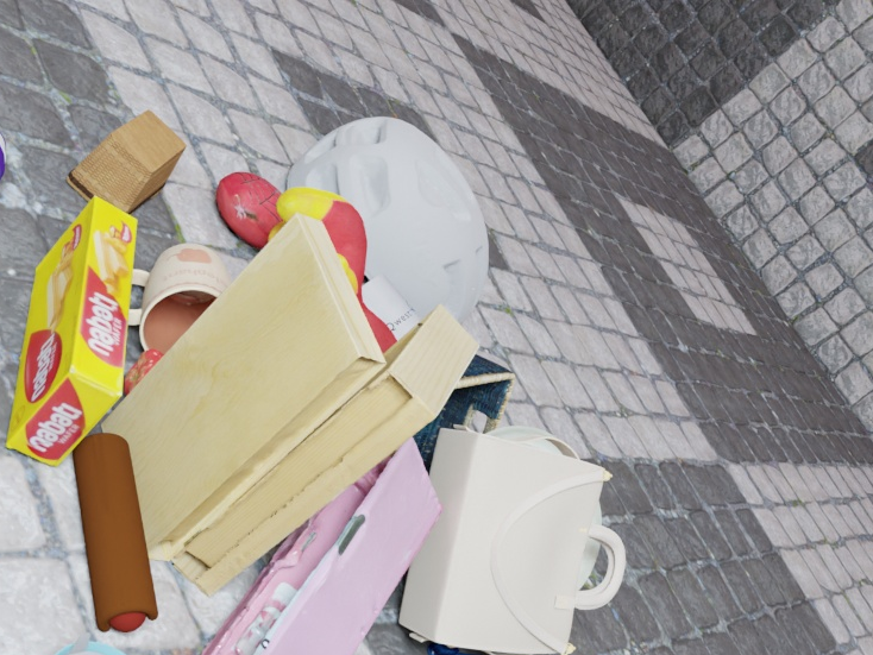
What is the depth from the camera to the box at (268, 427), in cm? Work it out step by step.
Edges: (442, 308), (188, 581)
Real size parallel to the image plane ≈ 26.5 cm
Size in pixels = √((442 - 188)² + (581 - 308)²) = 373 px
Focal length ≈ 1090 px
Distance from the camera = focal length · real size / size in pixels = 1090 · 26.5 / 373 = 77.4 cm
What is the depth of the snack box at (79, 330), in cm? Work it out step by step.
Edges: (102, 199), (56, 465)
Real size parallel to the image plane ≈ 20.0 cm
Size in pixels = √((102 - 56)² + (465 - 199)²) = 270 px
Distance from the camera = focal length · real size / size in pixels = 1090 · 20.0 / 270 = 80.7 cm
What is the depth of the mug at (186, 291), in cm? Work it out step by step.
Edges: (221, 257), (139, 343)
Real size parallel to the image plane ≈ 10.1 cm
Size in pixels = √((221 - 139)² + (343 - 257)²) = 119 px
Distance from the camera = focal length · real size / size in pixels = 1090 · 10.1 / 119 = 92.5 cm
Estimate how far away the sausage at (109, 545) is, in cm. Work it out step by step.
Edges: (99, 433), (129, 632)
Real size parallel to the image plane ≈ 13.9 cm
Size in pixels = √((129 - 99)² + (632 - 433)²) = 201 px
Distance from the camera = focal length · real size / size in pixels = 1090 · 13.9 / 201 = 75.4 cm
